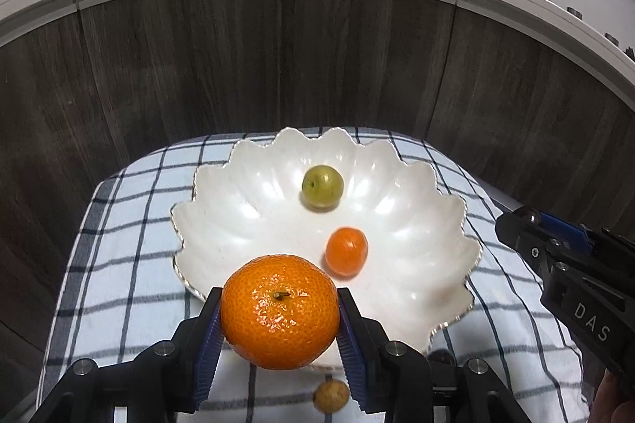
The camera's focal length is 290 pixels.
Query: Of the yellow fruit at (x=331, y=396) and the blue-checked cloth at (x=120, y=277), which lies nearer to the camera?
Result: The yellow fruit
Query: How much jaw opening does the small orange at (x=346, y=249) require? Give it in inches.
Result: Roughly 1.5 in
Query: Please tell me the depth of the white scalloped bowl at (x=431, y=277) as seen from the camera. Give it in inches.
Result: Roughly 9.6 in
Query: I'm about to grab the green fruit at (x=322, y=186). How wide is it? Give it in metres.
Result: Roughly 0.046 m
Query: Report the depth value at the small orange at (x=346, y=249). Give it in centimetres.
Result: Roughly 24.6 cm
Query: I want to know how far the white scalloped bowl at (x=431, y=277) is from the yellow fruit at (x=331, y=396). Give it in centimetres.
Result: Roughly 14.8 cm
